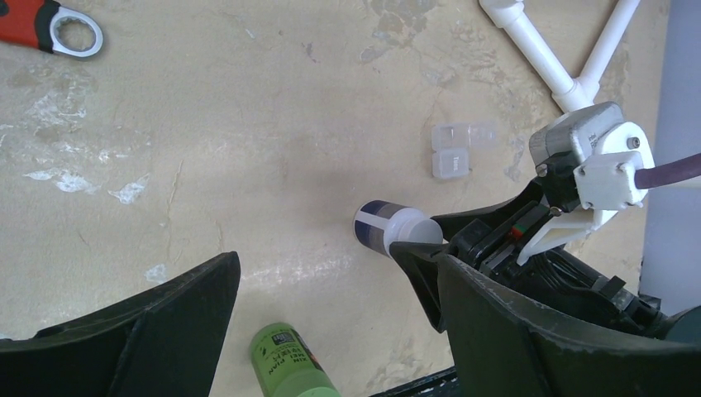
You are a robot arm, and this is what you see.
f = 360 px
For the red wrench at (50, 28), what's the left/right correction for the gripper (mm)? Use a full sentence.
The off-center distance of the red wrench at (50, 28) from the gripper centerline is 195 mm to the left.
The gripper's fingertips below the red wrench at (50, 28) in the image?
Yes.
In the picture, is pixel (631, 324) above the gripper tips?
No.
